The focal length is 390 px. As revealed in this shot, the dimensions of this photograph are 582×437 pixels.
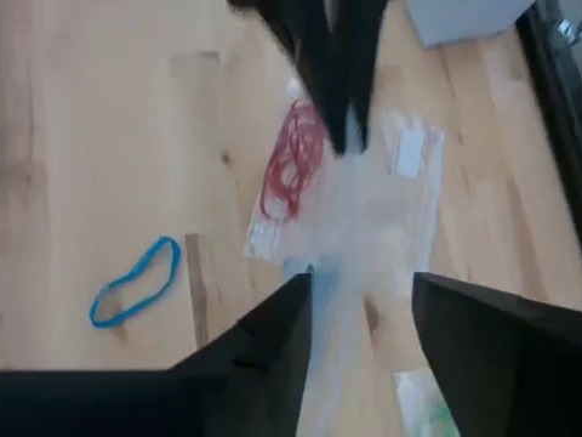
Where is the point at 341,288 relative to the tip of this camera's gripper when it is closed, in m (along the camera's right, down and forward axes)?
(0.021, 0.037, 0.205)

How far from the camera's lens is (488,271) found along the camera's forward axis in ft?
1.100

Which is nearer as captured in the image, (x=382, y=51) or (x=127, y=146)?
(x=127, y=146)

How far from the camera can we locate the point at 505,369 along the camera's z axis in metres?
0.056

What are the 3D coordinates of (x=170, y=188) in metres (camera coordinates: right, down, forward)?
(-0.092, -0.023, 0.311)

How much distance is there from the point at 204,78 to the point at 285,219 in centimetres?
13.7

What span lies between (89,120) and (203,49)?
10.9 cm

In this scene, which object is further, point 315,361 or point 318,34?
point 315,361

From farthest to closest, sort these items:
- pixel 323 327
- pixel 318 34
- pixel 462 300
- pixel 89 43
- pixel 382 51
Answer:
pixel 382 51 > pixel 89 43 > pixel 323 327 > pixel 318 34 > pixel 462 300

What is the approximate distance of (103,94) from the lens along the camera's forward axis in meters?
0.320

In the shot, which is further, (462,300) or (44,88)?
(44,88)

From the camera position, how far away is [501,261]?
1.114ft

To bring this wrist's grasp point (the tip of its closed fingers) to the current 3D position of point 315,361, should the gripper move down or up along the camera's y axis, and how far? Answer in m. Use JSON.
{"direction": "down", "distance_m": 0.089}

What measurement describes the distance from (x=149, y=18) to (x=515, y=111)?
13.91 inches

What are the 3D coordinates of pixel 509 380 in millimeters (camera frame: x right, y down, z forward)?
(32, 24, 55)

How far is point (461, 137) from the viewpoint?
0.362 meters

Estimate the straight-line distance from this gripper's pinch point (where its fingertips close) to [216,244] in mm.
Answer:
213

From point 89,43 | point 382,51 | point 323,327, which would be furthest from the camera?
point 382,51

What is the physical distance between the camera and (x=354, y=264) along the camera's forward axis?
0.319m

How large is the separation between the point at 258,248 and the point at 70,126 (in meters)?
0.169

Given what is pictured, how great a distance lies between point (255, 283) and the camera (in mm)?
304

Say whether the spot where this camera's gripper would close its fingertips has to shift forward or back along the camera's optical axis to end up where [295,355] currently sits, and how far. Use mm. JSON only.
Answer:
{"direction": "back", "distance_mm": 29}

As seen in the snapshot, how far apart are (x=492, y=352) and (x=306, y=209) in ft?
0.864

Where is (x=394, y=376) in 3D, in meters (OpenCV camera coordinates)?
(0.082, 0.125, 0.303)

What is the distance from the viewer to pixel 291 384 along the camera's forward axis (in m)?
0.077

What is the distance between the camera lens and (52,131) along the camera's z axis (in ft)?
1.009

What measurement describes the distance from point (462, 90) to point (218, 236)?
0.895 feet
